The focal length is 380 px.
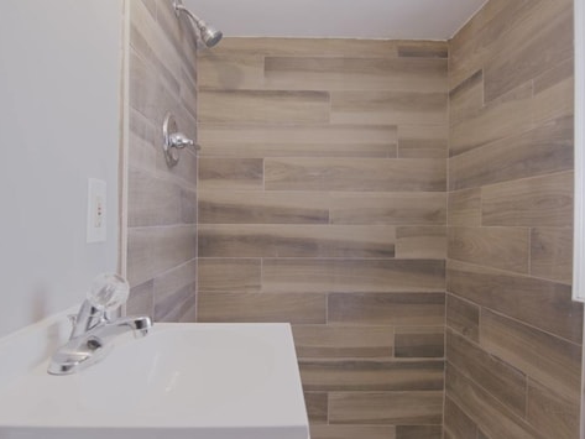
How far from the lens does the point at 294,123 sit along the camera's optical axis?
1.78 meters

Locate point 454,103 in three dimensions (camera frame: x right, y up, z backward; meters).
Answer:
(0.75, 0.54, -1.76)

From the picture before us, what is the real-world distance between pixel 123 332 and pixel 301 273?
1.14 meters

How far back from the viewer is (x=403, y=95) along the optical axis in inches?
71.2

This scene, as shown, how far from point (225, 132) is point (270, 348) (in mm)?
1265

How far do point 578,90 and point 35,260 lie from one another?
137 cm

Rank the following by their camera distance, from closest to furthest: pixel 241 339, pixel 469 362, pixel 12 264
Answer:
pixel 12 264 < pixel 241 339 < pixel 469 362

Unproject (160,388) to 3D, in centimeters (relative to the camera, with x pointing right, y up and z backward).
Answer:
(-26, -33, -72)

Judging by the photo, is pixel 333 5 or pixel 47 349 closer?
pixel 47 349

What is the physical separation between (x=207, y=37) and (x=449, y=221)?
1.33m

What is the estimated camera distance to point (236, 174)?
5.81 ft

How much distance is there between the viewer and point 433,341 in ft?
5.96

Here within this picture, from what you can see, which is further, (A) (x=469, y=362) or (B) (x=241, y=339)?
(A) (x=469, y=362)

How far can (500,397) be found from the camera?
1.41m

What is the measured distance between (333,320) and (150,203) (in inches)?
41.3

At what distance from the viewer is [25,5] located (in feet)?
1.91

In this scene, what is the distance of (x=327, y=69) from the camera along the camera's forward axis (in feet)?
5.86

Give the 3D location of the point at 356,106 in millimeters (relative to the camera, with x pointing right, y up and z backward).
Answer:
(303, 534, -1789)

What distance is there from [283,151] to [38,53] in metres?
1.22

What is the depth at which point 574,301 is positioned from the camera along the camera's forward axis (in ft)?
3.55

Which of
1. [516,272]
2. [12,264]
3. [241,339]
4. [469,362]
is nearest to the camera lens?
[12,264]

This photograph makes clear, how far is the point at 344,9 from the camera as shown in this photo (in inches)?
61.8

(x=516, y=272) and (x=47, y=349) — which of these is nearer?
(x=47, y=349)
